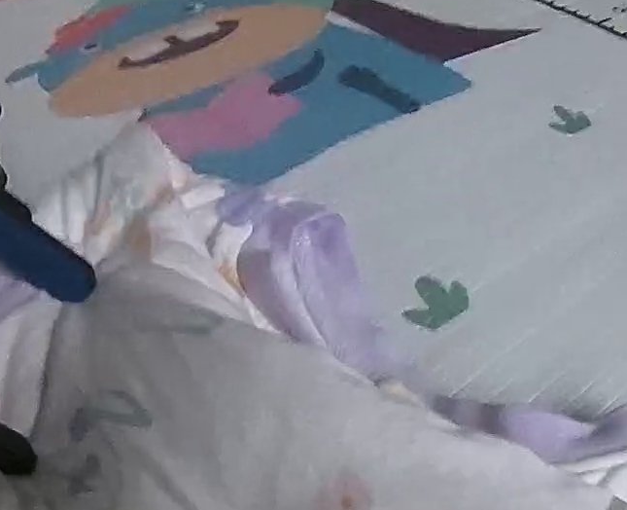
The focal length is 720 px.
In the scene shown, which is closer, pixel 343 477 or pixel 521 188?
pixel 343 477

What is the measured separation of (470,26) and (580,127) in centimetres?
12.5

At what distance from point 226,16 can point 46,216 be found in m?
0.253

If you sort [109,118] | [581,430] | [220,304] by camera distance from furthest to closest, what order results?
[109,118]
[220,304]
[581,430]

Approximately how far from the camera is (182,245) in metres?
0.226

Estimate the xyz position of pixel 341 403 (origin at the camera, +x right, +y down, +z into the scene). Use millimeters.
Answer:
(6, 33, 159)

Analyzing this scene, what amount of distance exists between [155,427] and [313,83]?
239 millimetres

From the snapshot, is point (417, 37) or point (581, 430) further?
point (417, 37)

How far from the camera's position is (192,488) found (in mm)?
155

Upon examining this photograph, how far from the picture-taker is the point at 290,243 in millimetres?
236

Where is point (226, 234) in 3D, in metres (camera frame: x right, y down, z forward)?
(-0.029, -0.007, 0.238)

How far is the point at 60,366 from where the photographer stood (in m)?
0.197

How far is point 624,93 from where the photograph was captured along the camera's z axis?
0.354 meters

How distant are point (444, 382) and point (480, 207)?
91 millimetres

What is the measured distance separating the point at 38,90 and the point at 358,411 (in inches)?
13.07

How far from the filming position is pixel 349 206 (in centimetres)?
28.7

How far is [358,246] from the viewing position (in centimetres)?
26.8

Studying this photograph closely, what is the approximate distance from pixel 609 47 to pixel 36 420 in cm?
37.0

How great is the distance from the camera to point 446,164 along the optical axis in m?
0.305

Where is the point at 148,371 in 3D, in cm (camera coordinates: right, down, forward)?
(-4.3, 2.8, 18.3)

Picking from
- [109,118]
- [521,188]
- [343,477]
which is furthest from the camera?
[109,118]

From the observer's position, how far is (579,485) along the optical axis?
13.9 centimetres

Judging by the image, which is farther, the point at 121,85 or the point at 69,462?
the point at 121,85
